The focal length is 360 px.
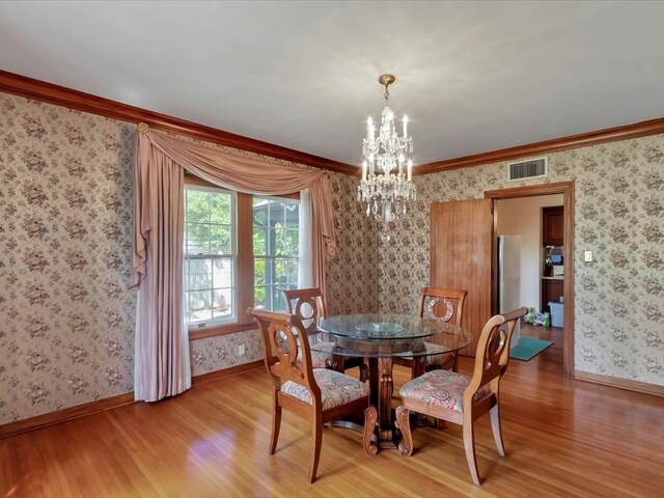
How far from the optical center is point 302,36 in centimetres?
199

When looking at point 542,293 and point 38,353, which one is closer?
point 38,353

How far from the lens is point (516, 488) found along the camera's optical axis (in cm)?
196

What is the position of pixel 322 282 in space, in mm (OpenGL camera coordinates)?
(-122, -418, -4414)

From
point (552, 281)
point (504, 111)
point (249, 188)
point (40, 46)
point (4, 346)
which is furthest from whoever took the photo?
point (552, 281)

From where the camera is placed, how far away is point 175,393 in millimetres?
3146

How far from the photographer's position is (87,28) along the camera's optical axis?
1.92 m

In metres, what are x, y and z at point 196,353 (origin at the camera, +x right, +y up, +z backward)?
(-1.32, -1.01, -3.46)

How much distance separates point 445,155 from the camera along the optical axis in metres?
4.41

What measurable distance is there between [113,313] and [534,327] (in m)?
6.42

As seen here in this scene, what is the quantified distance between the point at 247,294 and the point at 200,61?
234 cm

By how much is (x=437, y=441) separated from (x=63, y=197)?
3.27 metres

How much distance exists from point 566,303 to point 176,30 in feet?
13.8

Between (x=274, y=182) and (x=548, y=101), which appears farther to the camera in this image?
(x=274, y=182)

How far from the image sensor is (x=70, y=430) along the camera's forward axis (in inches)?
101

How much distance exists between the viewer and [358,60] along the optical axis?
7.32 ft

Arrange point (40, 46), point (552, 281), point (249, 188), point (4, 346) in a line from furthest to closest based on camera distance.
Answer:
point (552, 281) → point (249, 188) → point (4, 346) → point (40, 46)

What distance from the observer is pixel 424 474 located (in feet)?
6.81

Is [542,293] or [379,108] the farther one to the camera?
[542,293]

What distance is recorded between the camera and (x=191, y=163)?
3305 millimetres

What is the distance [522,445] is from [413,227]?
10.3 feet

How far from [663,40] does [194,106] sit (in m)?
3.15

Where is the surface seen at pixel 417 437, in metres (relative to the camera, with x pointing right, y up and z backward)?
(0.60, -1.32, -2.50)
